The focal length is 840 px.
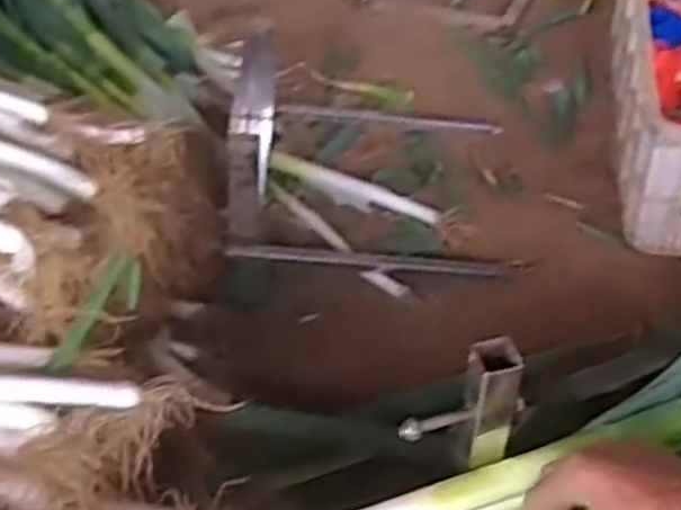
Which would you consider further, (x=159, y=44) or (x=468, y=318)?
(x=159, y=44)

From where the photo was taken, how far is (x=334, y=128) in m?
1.34

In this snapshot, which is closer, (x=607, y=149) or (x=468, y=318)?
(x=468, y=318)

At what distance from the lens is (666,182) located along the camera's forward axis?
106.1 centimetres

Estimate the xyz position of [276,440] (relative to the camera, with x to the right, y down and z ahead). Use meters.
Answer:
(-0.070, 0.204, 0.925)

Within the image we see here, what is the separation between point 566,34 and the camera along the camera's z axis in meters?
1.51

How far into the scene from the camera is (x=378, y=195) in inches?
50.26

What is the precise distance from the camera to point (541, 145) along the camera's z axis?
136.0 centimetres

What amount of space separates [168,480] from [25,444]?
29.7cm

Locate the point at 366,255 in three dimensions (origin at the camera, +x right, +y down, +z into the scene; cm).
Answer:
(3.6, 0.0, 116.5)

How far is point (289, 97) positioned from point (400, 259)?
0.40m

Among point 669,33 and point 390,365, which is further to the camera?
point 669,33

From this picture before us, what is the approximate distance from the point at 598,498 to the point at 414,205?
81.5 cm

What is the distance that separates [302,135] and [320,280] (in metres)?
0.30

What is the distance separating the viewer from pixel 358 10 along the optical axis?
63.81 inches

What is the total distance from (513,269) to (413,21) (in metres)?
0.66

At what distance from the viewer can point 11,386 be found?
0.62m

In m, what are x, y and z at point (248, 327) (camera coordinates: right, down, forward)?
(-0.118, 0.092, 1.079)

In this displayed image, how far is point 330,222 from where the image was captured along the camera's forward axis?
1222 mm

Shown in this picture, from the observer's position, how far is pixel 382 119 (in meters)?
1.34

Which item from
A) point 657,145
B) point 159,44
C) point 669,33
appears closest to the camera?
point 657,145

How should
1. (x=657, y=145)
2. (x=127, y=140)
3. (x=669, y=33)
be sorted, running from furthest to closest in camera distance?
(x=669, y=33) → (x=657, y=145) → (x=127, y=140)

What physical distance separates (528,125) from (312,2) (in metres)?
0.54
